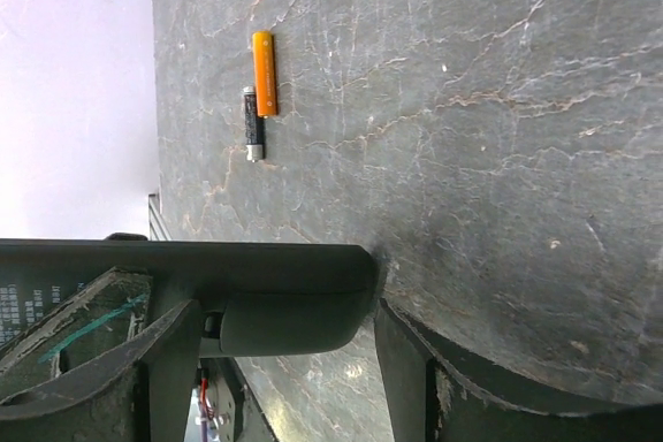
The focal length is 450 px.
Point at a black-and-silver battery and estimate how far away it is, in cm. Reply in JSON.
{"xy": [254, 122], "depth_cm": 26.0}
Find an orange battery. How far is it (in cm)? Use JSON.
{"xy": [263, 42], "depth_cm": 23.4}
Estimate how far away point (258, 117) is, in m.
0.261
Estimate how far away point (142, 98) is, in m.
0.590
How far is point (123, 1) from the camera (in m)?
0.529
